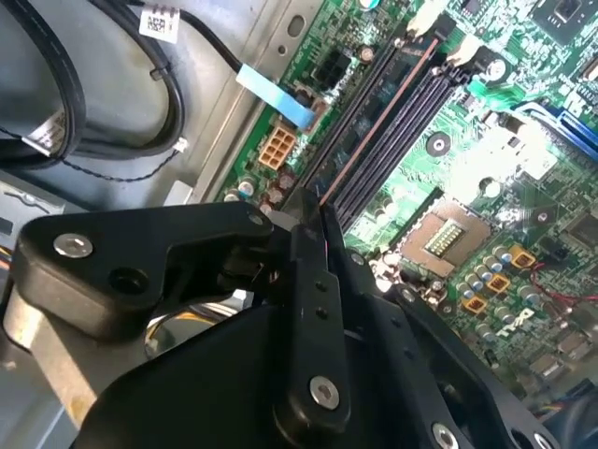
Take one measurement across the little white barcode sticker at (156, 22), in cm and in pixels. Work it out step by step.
Physical size ≈ 1.3 cm
Edges: (140, 20), (177, 26)
Size in pixels = √((177 − 140)² + (26 − 20)²) = 37 px
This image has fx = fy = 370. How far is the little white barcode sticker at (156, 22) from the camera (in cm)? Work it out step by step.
Distance from the camera = focal length × physical size / size in pixels = 370 × 1.3 / 37 = 13.0 cm
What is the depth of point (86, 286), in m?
0.063
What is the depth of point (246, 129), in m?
0.183
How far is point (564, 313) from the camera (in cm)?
23.0
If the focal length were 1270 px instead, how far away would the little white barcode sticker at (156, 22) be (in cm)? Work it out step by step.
Distance from the camera = focal length × physical size / size in pixels = 1270 × 1.3 / 37 = 44.6 cm
